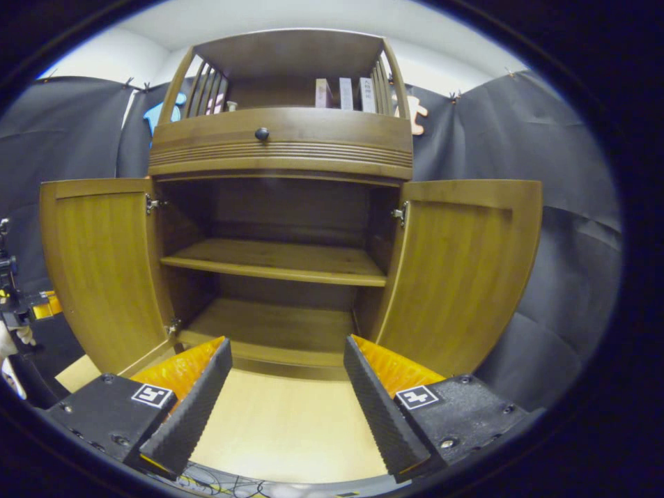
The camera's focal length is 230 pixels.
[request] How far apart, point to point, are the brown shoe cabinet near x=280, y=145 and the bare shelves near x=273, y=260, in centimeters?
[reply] 27.8 centimeters
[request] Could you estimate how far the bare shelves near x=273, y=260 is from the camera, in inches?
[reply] 18.9 inches
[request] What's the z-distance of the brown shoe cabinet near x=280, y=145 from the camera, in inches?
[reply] 13.1 inches
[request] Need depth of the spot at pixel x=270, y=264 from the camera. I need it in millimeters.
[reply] 452 millimeters
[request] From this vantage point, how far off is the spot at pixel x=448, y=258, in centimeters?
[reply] 25.9 centimeters
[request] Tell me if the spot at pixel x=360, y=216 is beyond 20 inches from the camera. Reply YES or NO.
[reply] YES
